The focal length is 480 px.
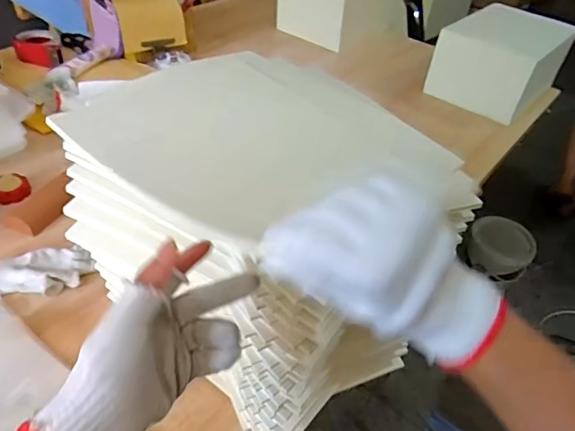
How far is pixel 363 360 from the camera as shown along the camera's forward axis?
639mm

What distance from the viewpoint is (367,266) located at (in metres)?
0.26

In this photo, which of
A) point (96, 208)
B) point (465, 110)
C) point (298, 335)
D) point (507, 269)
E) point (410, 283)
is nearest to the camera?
point (410, 283)

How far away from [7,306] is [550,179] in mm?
1977

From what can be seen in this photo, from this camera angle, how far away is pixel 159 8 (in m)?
1.24

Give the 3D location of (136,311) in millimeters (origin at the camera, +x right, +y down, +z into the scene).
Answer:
(-89, 57, 285)

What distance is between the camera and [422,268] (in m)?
0.27

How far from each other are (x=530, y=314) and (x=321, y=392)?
64.55 inches

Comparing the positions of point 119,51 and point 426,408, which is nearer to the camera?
point 119,51

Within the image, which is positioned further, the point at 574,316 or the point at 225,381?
the point at 574,316

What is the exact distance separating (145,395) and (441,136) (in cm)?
102.9

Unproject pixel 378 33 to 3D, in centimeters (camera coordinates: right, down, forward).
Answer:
(29.8, -59.3, 155.1)

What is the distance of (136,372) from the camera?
0.29 m

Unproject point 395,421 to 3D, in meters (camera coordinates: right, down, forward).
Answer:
(0.325, 0.623, 1.407)

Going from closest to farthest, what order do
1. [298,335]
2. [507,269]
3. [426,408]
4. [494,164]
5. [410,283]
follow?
[410,283] → [298,335] → [494,164] → [426,408] → [507,269]

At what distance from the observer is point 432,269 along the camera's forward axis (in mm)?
271

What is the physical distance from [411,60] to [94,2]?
0.91m

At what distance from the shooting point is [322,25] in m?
1.45

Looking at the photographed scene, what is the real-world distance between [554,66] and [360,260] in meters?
1.36

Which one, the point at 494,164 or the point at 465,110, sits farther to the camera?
the point at 465,110

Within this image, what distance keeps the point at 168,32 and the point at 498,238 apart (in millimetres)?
1244

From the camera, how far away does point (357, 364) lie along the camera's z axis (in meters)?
0.64

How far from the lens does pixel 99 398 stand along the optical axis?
271 millimetres
